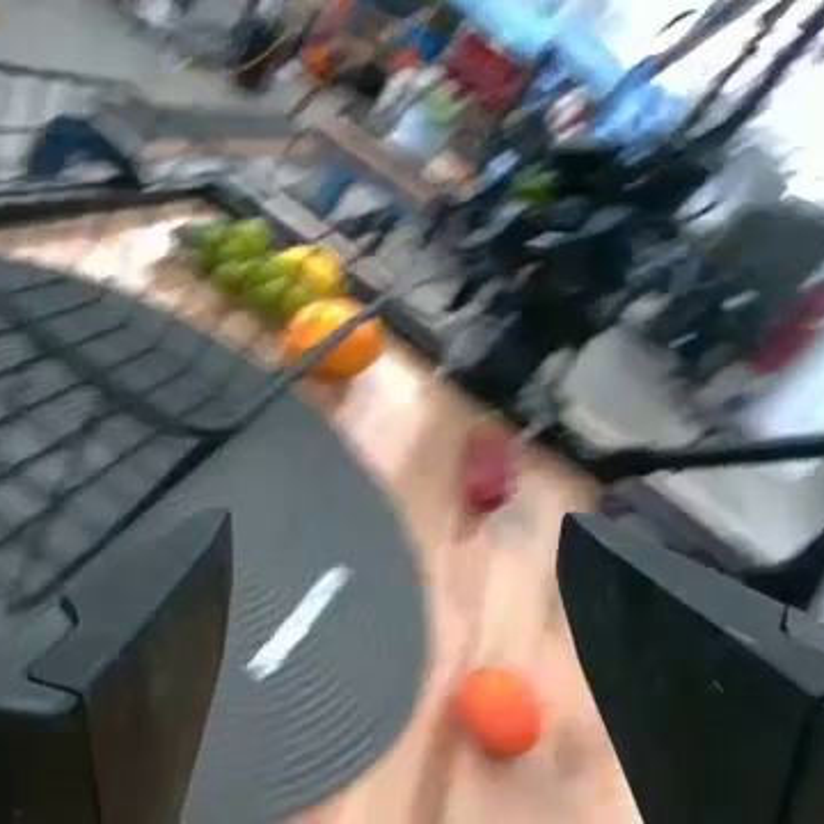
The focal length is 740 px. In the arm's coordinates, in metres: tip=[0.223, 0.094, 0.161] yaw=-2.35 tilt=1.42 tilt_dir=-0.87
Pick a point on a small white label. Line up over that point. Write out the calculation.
Small white label: at (296, 628)
Spot straight below the gripper: below the picture
Error right in the picture ~ 0.066 m
Error up in the picture ~ 0.168 m
Picture right, in the arm's axes = (cos(yaw), sin(yaw)) = (cos(-2.35), sin(-2.35)) = (-0.703, -0.711)
Picture up, in the arm's axes = (-sin(yaw), cos(yaw)) = (0.711, -0.703)
Move = error right * picture right + error up * picture up = 0.066 * (-0.703, -0.711) + 0.168 * (0.711, -0.703) = (0.073, -0.165) m
Target = tip + move = (0.223, 0.094) + (0.073, -0.165) = (0.296, -0.071) m
Distance to move = sqrt(0.073**2 + (-0.165)**2) = 0.180 m
Already lined up (within 0.02 m)? 0.180 >= 0.02, so no
